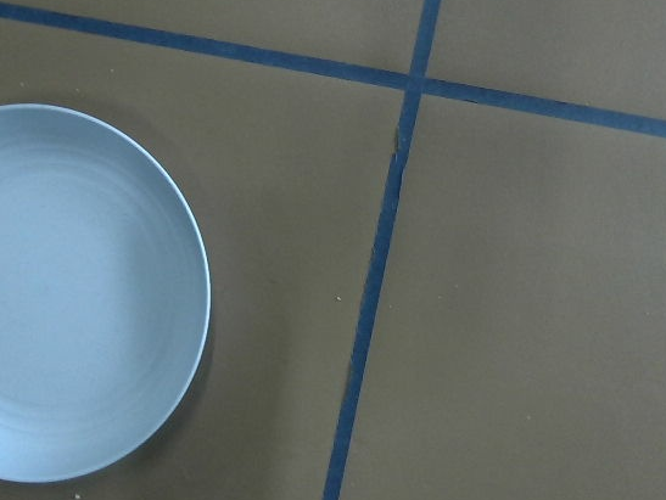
[request] Is distance camera to point column 497, row 386 smaller than 20 centimeters?
[reply] No.
[request] camera to point column 10, row 186 distance pls
Round it.
[reply] 36 centimeters.
[request] what is distance of point column 398, row 147 to the camera
Round it.
[reply] 36 centimeters.
[request] Looking at this photo, what's the depth of point column 266, row 341? Round it.
[reply] 36 centimeters.
[request] Give the depth of point column 567, row 40 relative to the camera. Round it.
[reply] 35 centimeters.
